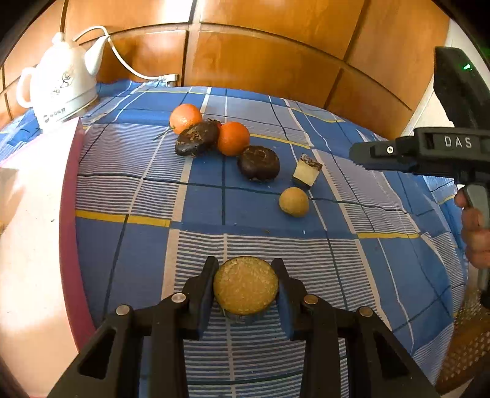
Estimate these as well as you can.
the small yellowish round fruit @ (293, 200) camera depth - 16 centimetres
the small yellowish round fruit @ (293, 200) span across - 3 centimetres
